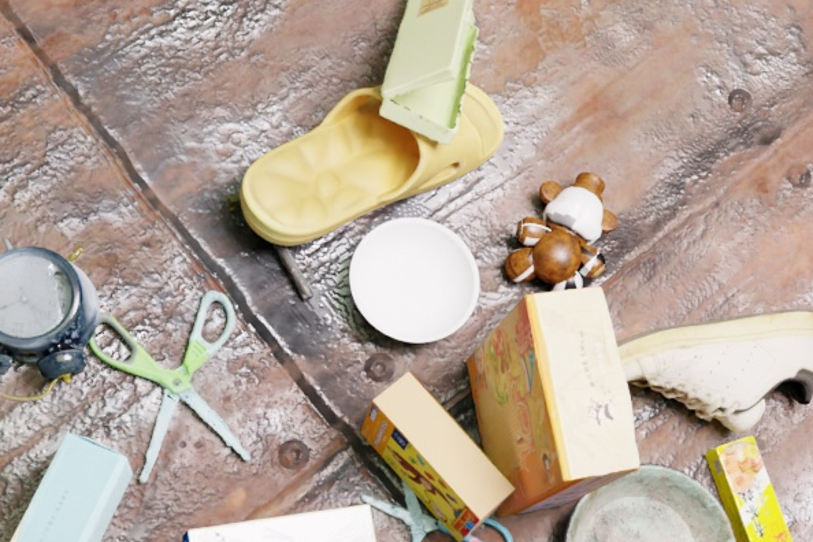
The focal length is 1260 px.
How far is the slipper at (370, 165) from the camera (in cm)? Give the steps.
Edges: (240, 210), (493, 100)
True span across the view ≈ 23.5 cm
Span in pixels = √((493 - 240)² + (210 - 100)²) = 276 px
Depth = focal length × true span / span in pixels = 1260 × 23.5 / 276 = 107.3 cm
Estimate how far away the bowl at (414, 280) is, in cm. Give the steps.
Edges: (348, 280), (480, 280)
True span across the view ≈ 11.3 cm
Span in pixels = 480 - 348 = 132 px
Depth = focal length × true span / span in pixels = 1260 × 11.3 / 132 = 107.9 cm
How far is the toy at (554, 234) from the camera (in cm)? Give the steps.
Edges: (578, 174), (577, 288)
True span across the view ≈ 10.2 cm
Span in pixels = √((578 - 577)² + (288 - 174)²) = 114 px
Depth = focal length × true span / span in pixels = 1260 × 10.2 / 114 = 112.7 cm
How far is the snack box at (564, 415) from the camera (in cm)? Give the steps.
Edges: (527, 294), (571, 502)
True span across the view ≈ 17.1 cm
Span in pixels = √((571 - 527)² + (502 - 294)²) = 213 px
Depth = focal length × true span / span in pixels = 1260 × 17.1 / 213 = 101.2 cm
